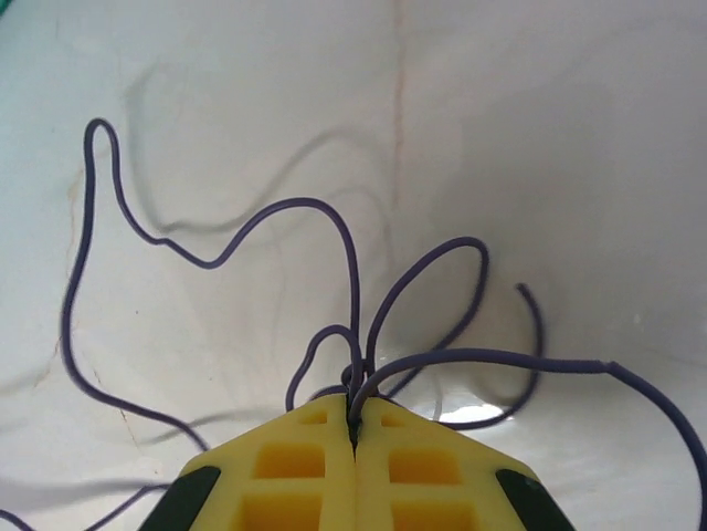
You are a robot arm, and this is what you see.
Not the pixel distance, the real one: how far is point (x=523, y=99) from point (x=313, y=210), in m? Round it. 0.05 meters
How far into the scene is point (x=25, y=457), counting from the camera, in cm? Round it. 18 centimeters
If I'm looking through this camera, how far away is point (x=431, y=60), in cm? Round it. 9 centimeters
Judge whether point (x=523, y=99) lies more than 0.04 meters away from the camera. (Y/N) Y
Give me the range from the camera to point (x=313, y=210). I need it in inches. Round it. 4 inches
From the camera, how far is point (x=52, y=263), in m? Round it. 0.14 meters
